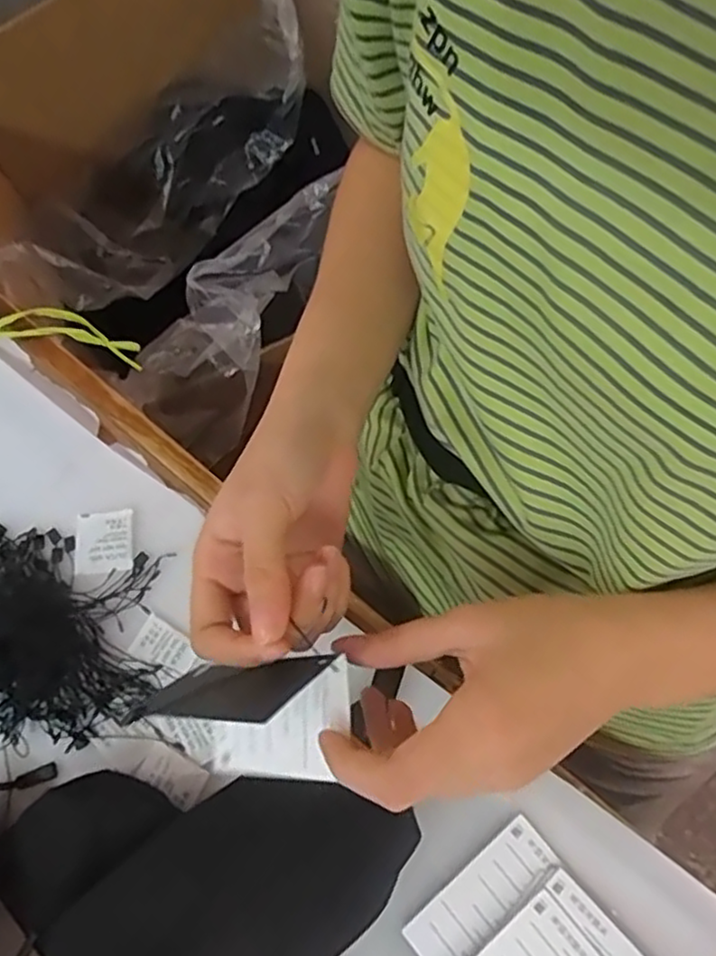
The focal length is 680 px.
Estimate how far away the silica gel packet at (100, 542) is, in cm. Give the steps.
Edges: (104, 512), (104, 575)
Physical size ≈ 4.2 cm
Size in the image = 575 - 512 = 63 px
Distance from the camera = focal length · physical size / size in the image = 680 · 4.2 / 63 = 45.3 cm
